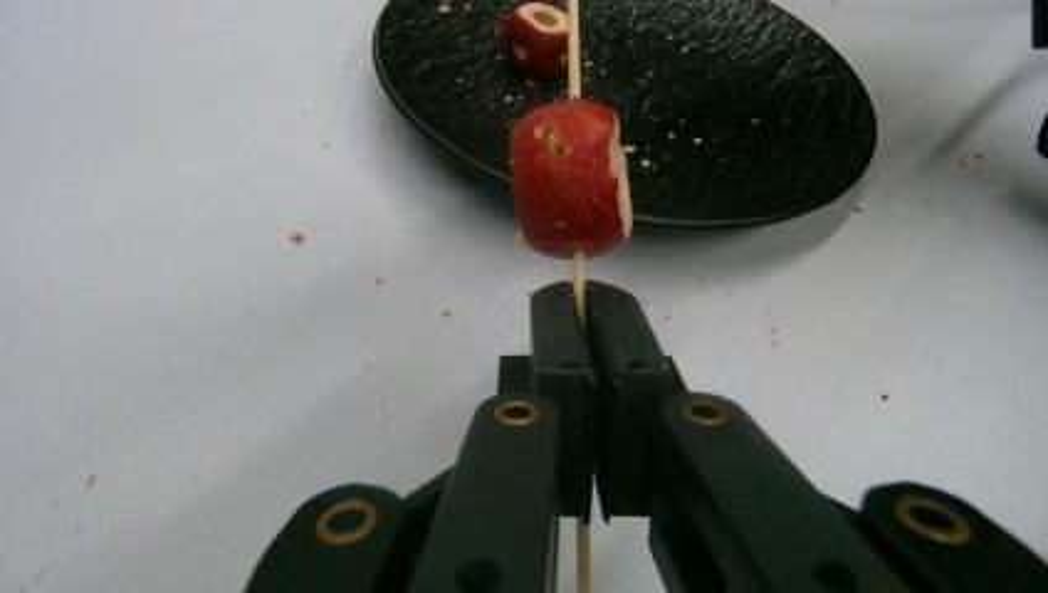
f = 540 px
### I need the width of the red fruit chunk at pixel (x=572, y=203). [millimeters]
19 mm

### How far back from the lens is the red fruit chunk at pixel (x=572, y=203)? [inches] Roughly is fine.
3 in

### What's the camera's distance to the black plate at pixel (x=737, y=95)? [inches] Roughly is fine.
9 in

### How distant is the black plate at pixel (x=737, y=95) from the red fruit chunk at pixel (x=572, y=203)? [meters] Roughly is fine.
0.19 m

